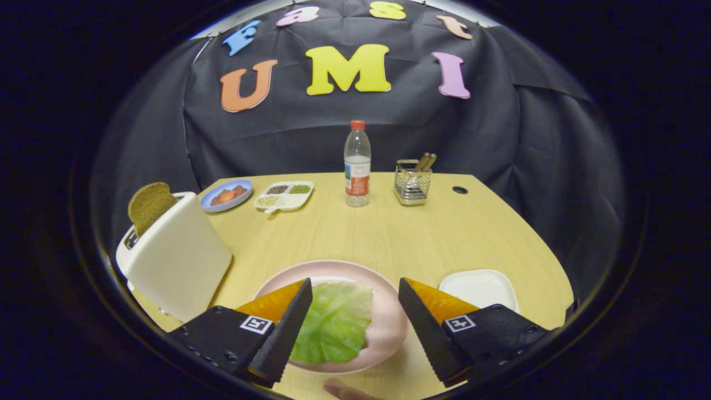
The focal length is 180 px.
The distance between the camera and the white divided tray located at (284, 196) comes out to 47cm.
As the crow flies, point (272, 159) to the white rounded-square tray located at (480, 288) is 87cm.
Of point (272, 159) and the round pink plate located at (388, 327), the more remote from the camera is point (272, 159).
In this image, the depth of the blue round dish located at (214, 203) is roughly 43cm.
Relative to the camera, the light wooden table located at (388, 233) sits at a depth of 36cm.
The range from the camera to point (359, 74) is 56cm.
